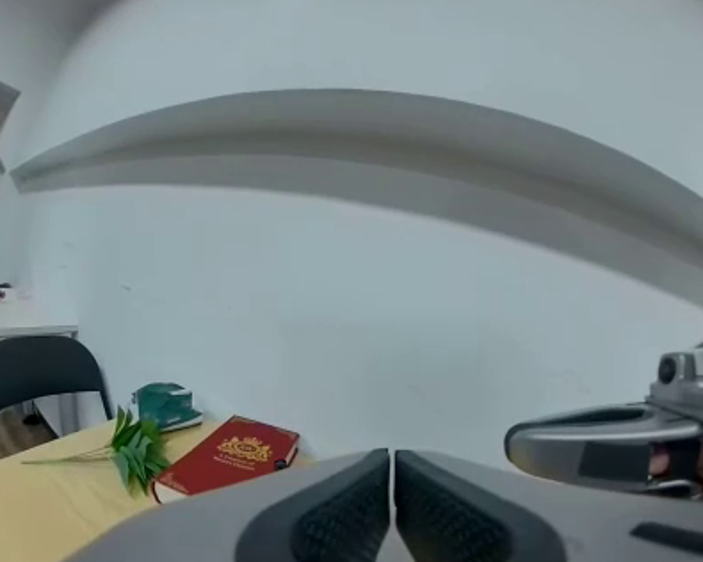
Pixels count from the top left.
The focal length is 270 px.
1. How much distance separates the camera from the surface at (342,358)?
55.9 cm
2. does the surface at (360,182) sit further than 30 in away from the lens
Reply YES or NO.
NO
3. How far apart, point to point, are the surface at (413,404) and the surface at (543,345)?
29.9 cm
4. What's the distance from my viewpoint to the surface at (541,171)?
47.2 cm
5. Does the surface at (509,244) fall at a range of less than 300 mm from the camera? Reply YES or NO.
NO
